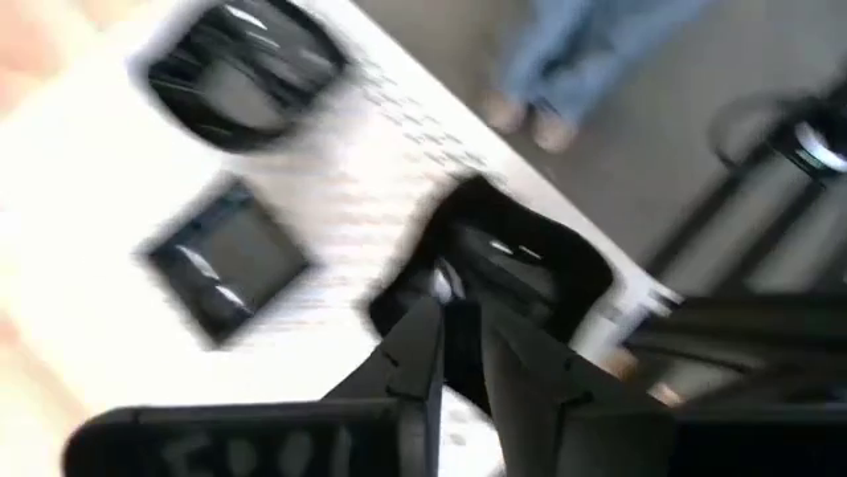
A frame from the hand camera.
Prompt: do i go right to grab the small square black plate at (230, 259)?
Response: No

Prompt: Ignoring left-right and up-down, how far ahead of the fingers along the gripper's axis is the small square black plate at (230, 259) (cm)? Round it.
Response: 10 cm

